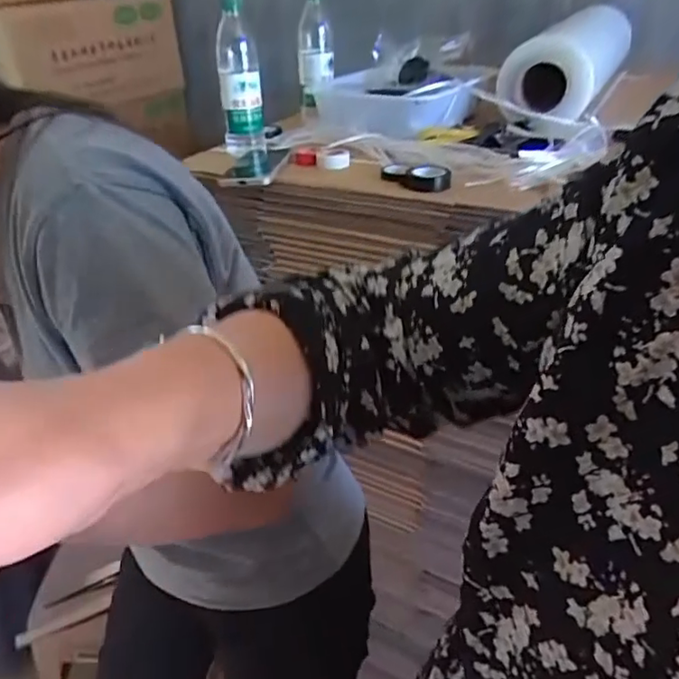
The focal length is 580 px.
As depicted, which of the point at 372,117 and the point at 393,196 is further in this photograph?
the point at 372,117

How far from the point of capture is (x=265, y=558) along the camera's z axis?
57.5 centimetres

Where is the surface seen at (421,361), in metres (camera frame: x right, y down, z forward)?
(0.046, 0.013, 0.331)

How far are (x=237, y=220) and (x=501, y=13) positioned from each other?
72.2cm

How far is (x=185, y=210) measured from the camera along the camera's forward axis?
45.6 cm

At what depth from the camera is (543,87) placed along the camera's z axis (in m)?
0.905

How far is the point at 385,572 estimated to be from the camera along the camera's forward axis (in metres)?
1.058

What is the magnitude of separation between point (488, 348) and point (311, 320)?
93 millimetres

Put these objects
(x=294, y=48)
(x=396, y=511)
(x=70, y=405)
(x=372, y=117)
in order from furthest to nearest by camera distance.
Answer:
(x=294, y=48) → (x=396, y=511) → (x=372, y=117) → (x=70, y=405)

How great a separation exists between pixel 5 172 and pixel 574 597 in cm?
49.4

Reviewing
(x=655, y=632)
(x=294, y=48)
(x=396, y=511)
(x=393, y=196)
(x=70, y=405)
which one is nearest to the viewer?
(x=70, y=405)

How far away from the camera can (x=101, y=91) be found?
1.632 metres

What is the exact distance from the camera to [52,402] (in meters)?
0.161

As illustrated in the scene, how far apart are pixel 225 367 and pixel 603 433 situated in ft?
0.531

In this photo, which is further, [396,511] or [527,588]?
[396,511]

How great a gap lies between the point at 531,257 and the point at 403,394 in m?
0.109

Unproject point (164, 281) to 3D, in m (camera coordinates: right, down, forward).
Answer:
(-0.128, -0.043, 0.418)

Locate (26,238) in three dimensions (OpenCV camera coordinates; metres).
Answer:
(-0.221, -0.071, 0.398)

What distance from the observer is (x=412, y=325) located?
329 mm

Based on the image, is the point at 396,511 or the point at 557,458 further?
the point at 396,511

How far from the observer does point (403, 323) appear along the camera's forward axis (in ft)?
1.079

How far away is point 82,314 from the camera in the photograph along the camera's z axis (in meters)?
0.404

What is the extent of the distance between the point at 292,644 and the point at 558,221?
597mm
